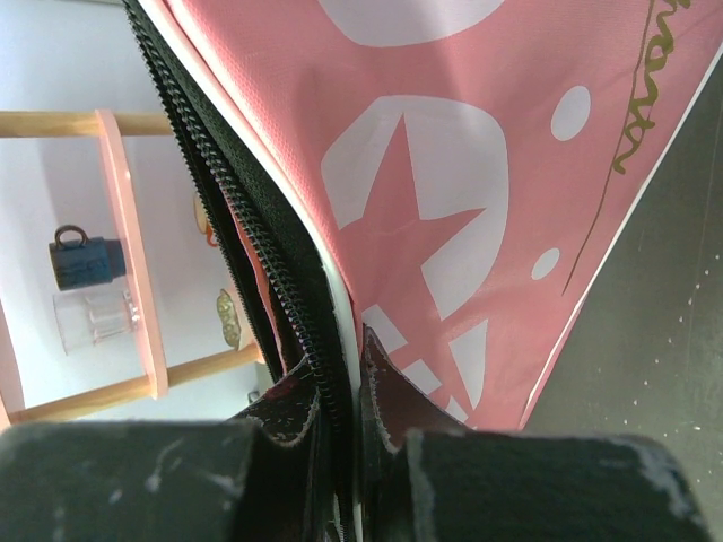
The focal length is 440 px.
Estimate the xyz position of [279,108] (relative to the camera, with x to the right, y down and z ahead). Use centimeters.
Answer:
(-1.9, -3.9, 10.4)

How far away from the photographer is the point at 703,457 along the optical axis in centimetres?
23.0

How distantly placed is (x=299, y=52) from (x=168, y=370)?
0.607 m

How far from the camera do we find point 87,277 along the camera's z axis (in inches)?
22.77

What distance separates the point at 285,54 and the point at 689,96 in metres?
0.196

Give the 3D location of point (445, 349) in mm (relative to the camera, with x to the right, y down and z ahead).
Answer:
(39, 34, 204)

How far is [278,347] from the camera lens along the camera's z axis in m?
0.128

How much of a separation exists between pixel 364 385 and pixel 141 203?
0.771 meters

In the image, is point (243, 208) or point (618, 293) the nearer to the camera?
point (243, 208)

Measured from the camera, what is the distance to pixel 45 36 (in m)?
0.653

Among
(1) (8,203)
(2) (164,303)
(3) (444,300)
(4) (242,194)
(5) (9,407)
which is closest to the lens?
(4) (242,194)

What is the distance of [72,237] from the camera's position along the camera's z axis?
582 millimetres

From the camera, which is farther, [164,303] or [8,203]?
[164,303]

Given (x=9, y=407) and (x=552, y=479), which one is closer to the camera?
(x=552, y=479)

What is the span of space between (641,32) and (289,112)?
16.8cm

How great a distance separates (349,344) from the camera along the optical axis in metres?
0.108

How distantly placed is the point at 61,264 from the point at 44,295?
0.192 m

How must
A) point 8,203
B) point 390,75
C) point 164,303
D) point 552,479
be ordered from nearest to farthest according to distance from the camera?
point 552,479, point 390,75, point 8,203, point 164,303

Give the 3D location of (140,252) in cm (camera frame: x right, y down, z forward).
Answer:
(-27.0, -2.7, 53.8)

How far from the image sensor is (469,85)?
0.522 ft

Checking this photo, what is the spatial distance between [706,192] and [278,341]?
0.212 metres

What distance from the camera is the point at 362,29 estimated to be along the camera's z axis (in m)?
0.122

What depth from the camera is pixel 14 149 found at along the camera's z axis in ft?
2.136
